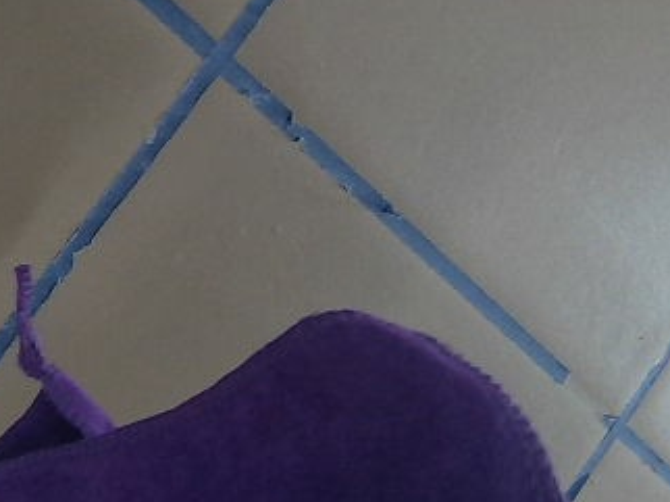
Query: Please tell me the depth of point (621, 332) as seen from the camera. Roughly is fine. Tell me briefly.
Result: It's roughly 64 cm from the lens.
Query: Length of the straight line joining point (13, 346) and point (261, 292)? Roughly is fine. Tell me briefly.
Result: Roughly 12 cm.
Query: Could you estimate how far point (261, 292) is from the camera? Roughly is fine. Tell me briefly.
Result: About 47 cm.
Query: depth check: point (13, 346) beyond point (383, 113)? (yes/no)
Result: no
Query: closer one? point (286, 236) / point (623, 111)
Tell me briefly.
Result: I'd say point (286, 236).
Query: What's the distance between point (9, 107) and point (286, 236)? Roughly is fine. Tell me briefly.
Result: 15 cm
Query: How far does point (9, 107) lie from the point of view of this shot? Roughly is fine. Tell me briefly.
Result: Somewhere near 36 cm.
